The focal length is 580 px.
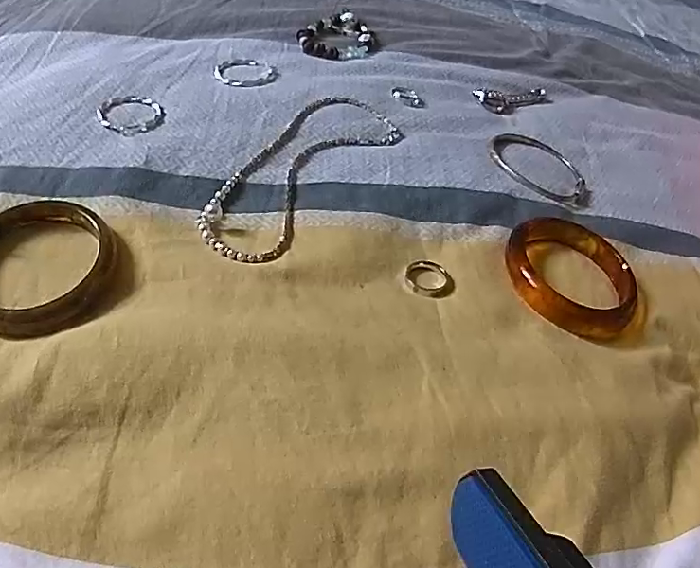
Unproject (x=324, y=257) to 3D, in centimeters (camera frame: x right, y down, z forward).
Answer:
(-1.1, -1.2, 26.6)

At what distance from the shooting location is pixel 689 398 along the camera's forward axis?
0.250 meters

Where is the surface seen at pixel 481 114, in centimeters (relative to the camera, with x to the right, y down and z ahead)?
(9.8, -12.0, 40.1)

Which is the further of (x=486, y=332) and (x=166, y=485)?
(x=486, y=332)

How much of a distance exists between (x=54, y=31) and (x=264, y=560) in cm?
42.4

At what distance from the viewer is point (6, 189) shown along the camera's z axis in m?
0.261

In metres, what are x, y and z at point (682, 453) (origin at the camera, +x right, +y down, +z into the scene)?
(0.155, 0.072, 0.227)

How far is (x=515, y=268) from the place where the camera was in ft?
0.915

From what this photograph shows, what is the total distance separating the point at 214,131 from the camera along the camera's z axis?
0.324 meters

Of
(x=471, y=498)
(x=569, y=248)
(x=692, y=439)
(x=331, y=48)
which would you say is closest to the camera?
(x=471, y=498)

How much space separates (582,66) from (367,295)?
1.370 feet

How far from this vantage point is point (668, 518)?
0.670 ft

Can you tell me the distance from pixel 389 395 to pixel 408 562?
0.063 metres

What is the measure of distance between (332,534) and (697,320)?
24.3 cm

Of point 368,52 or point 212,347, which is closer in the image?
point 212,347

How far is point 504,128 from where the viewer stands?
393 millimetres

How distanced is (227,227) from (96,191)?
0.237ft

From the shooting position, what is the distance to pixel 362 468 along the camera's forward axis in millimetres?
194

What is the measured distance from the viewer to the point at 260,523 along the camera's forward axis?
0.177m

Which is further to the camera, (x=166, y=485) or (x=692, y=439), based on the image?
(x=692, y=439)

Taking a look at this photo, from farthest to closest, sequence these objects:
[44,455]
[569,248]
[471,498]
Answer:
1. [569,248]
2. [44,455]
3. [471,498]

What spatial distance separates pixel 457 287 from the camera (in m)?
0.270

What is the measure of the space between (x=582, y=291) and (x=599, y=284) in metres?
0.015
